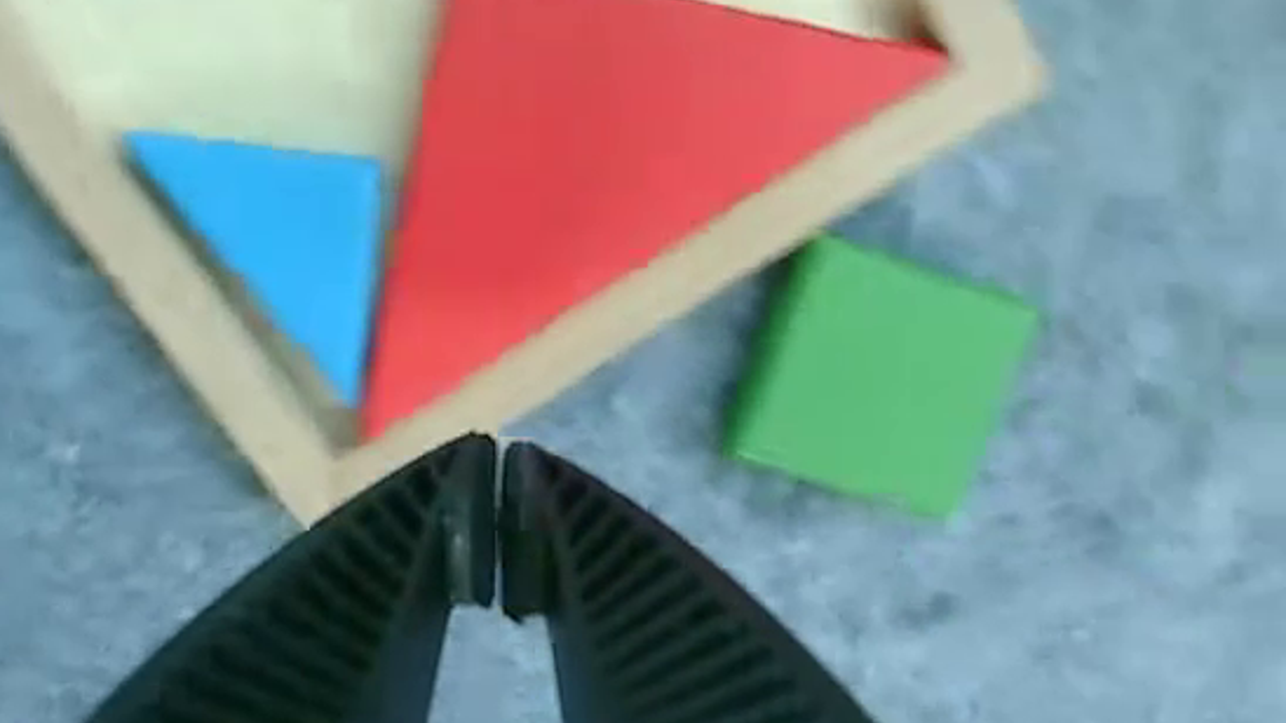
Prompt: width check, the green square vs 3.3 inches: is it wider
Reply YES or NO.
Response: NO.

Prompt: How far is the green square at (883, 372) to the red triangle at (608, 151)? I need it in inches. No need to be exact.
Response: 2 inches.

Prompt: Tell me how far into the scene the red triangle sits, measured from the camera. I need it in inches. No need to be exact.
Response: 6 inches.

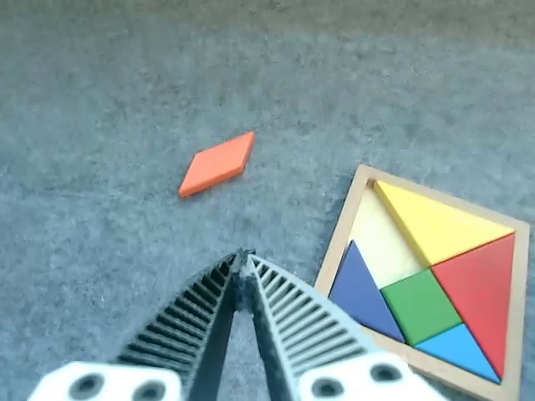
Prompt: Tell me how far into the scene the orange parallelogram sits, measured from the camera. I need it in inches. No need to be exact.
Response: 11 inches.

